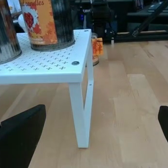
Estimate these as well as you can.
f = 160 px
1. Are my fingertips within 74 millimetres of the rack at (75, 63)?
no
